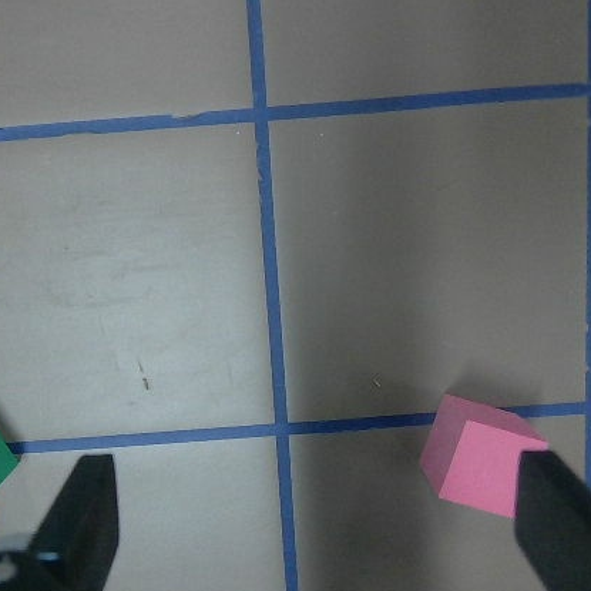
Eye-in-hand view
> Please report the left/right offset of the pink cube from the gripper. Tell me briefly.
About 12.8 cm right.
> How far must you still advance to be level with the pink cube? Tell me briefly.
It's 27.6 cm.
